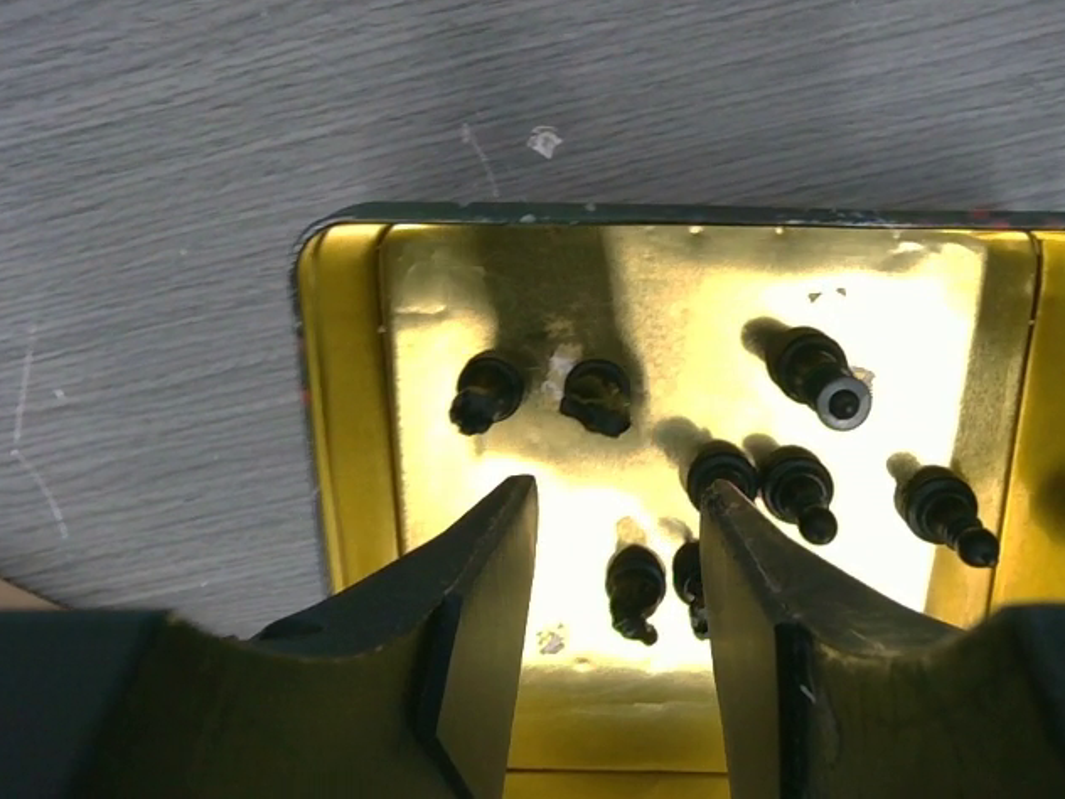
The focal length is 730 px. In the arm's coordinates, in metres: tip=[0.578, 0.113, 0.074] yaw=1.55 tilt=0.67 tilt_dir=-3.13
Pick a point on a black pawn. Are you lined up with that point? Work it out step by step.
Black pawn: pixel (937, 503)
Where the gripper would land, going straight down: (621, 431)
Gap right in the picture ≈ 0.083 m
Gap up in the picture ≈ -0.016 m
Picture right, in the arm's axes = (cos(yaw), sin(yaw)) = (cos(1.55), sin(1.55)) = (0.021, 1.000)
Picture up, in the arm's axes = (-sin(yaw), cos(yaw)) = (-1.000, 0.021)
Move = gap right * picture right + gap up * picture up = 0.083 * (0.021, 1.000) + (-0.016) * (-1.000, 0.021) = (0.018, 0.083) m
Target = tip + move = (0.578, 0.113) + (0.018, 0.083) = (0.596, 0.196) m
Length of the move = sqrt(0.018^2 + 0.083^2) = 0.085 m
Lined up (within 0.02 m)? 0.085 >= 0.02, so no
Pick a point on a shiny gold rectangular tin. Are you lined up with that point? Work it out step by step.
Shiny gold rectangular tin: pixel (996, 314)
Where the gripper would land, going straight down: (621, 431)
Gap right in the picture ≈ 0.098 m
Gap up in the picture ≈ 0.032 m
Picture right, in the arm's axes = (cos(yaw), sin(yaw)) = (cos(1.55), sin(1.55)) = (0.021, 1.000)
Picture up, in the arm's axes = (-sin(yaw), cos(yaw)) = (-1.000, 0.021)
Move = gap right * picture right + gap up * picture up = 0.098 * (0.021, 1.000) + 0.032 * (-1.000, 0.021) = (-0.030, 0.099) m
Target = tip + move = (0.578, 0.113) + (-0.030, 0.099) = (0.548, 0.212) m
Length of the move = sqrt((-0.030)^2 + 0.099^2) = 0.103 m
Lined up (within 0.02 m)? 0.103 >= 0.02, so no
